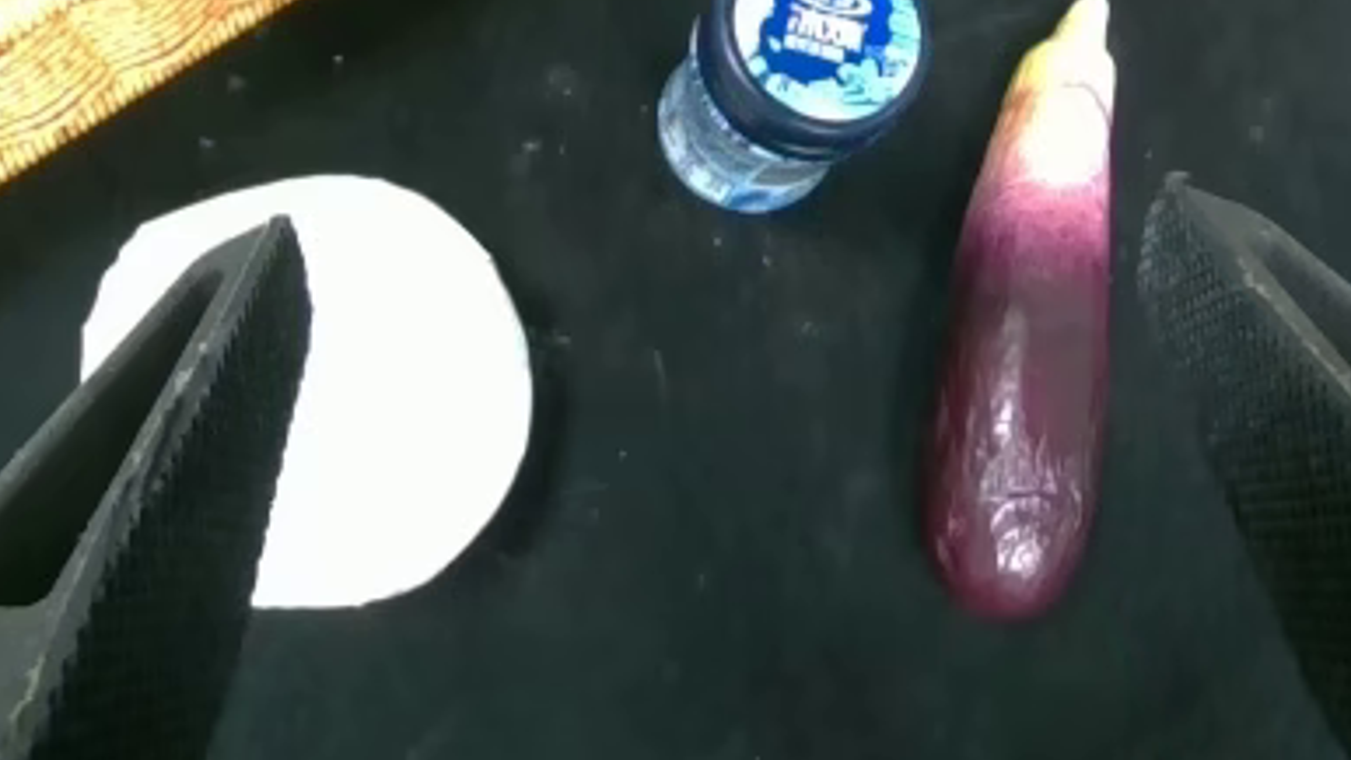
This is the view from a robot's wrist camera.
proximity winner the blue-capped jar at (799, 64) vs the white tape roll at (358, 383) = blue-capped jar
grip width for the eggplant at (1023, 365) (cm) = 3.6
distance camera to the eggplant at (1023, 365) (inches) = 10.6
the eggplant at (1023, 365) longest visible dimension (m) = 0.153
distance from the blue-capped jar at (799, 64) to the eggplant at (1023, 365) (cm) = 9.6
